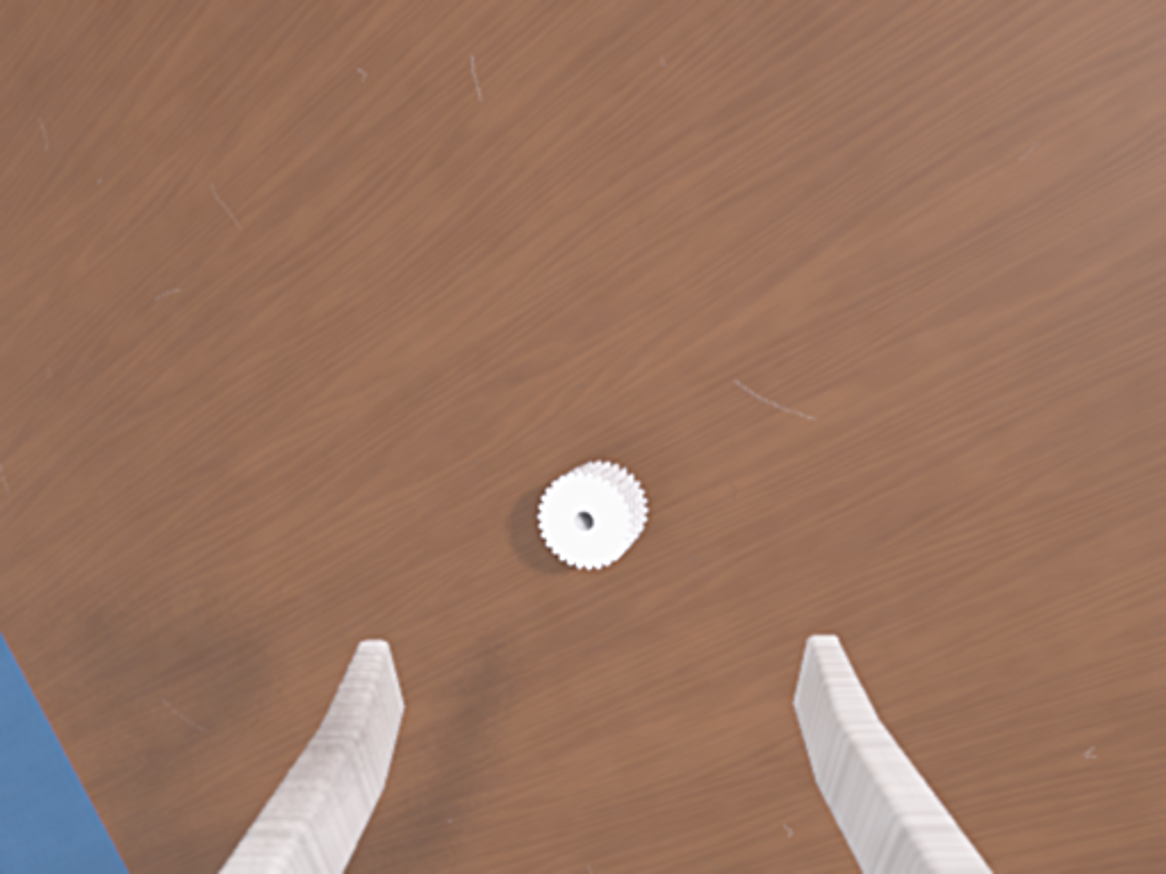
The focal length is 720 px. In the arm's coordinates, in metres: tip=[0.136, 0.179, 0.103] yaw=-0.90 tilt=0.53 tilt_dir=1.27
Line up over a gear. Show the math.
Gear: pixel (609, 508)
Going straight down, the gripper lands at: (704, 511)
Offset right in the picture ≈ -0.028 m
Offset up in the picture ≈ 0.005 m
Picture right, in the arm's axes = (cos(yaw), sin(yaw)) = (cos(-0.90), sin(-0.90)) = (0.622, -0.783)
Picture up, in the arm's axes = (-sin(yaw), cos(yaw)) = (0.783, 0.622)
Move = offset right * picture right + offset up * picture up = -0.028 * (0.622, -0.783) + 0.005 * (0.783, 0.622) = (-0.014, 0.025) m
Goal = tip + move = (0.136, 0.179) + (-0.014, 0.025) = (0.122, 0.204) m
Length of the move = sqrt((-0.014)^2 + 0.025^2) = 0.029 m
Lined up before the move (within 0.02 m)? 0.029 >= 0.02, so no
